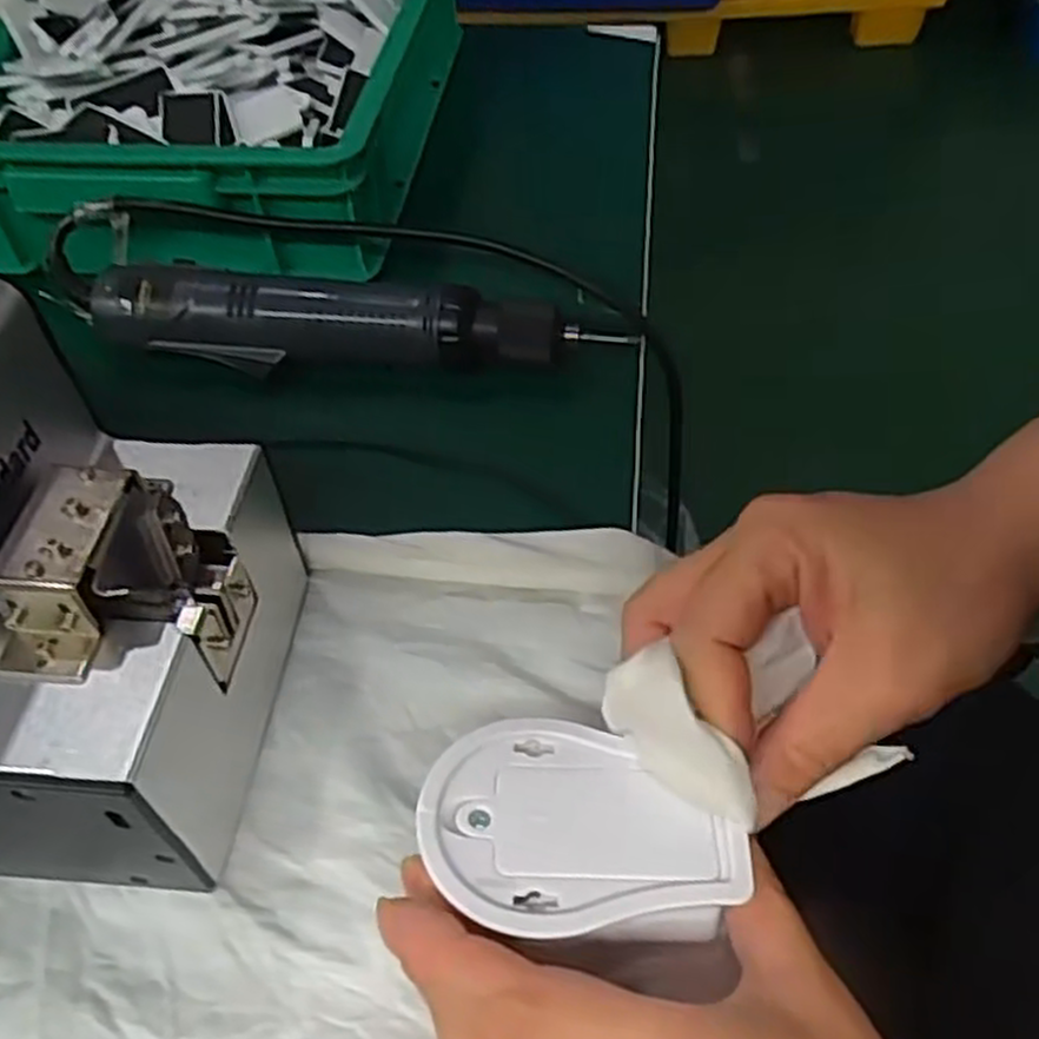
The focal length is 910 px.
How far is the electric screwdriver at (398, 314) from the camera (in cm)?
45.1
